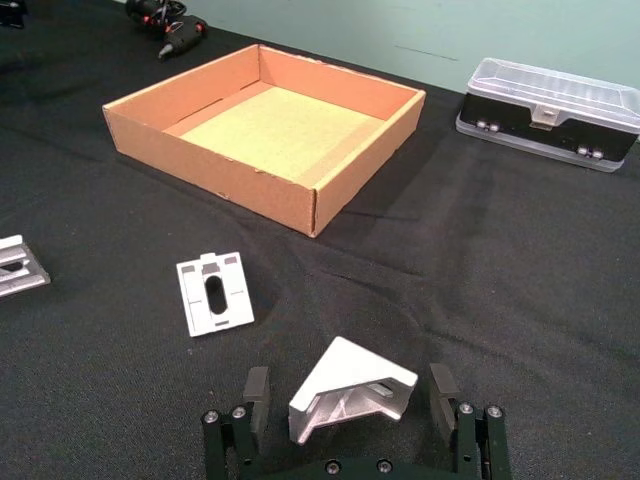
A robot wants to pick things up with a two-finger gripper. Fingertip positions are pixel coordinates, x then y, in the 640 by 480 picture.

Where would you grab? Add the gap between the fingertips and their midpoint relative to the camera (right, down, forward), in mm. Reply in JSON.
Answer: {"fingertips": [[164, 315], [266, 291]], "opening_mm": 56, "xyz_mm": [-57, 35, 220]}

